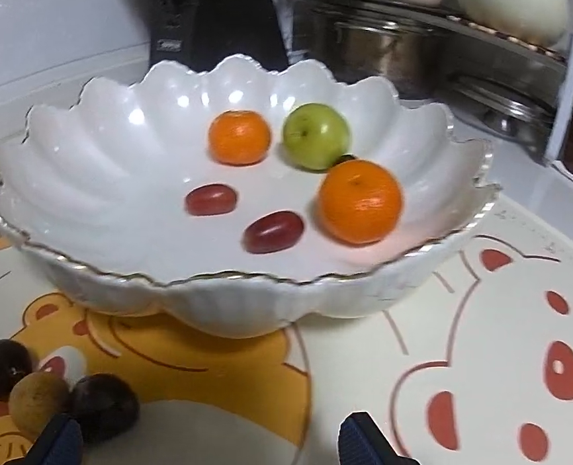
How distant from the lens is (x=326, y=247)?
0.739ft

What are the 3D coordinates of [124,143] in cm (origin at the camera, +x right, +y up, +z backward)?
(-11.9, 7.1, -28.9)

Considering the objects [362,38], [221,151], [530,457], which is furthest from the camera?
[362,38]

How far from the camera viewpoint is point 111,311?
0.141 metres

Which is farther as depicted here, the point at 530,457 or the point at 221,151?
the point at 221,151

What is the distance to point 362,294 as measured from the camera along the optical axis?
136 millimetres

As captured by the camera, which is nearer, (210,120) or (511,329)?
(511,329)

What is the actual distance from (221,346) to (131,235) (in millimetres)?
92

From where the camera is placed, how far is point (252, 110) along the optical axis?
29.6 cm

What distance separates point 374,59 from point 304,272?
15.57 inches

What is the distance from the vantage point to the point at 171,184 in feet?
0.896

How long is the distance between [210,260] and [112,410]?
0.102m

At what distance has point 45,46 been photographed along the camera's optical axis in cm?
37.4

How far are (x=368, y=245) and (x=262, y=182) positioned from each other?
9.1 cm

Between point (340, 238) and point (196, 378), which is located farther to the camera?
point (340, 238)

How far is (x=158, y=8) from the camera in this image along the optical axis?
397mm

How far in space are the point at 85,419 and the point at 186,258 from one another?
0.106 m

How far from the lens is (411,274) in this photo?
0.134 metres

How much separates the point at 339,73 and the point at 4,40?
1.361 ft

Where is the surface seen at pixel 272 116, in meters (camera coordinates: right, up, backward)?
(-0.009, 0.095, -0.327)

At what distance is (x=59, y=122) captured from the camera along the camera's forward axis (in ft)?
0.812

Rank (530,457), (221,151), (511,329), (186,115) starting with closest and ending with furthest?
1. (530,457)
2. (511,329)
3. (221,151)
4. (186,115)

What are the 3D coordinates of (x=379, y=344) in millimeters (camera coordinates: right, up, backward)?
(45, -51, -185)
